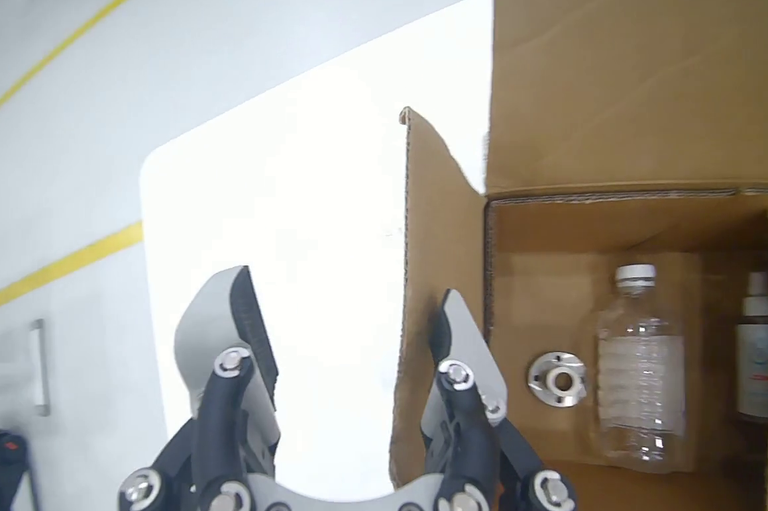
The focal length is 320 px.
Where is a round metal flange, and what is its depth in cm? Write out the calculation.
Location: (556, 381)
Edge pixels: (527, 379), (586, 379)
Apparent size = 586 − 527 = 59 px
True size ≈ 5.4 cm
Distance = focal length × true size / apparent size = 320 × 5.4 / 59 = 29.3 cm
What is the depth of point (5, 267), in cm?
170.3
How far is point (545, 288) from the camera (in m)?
0.32
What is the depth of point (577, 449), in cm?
29.9
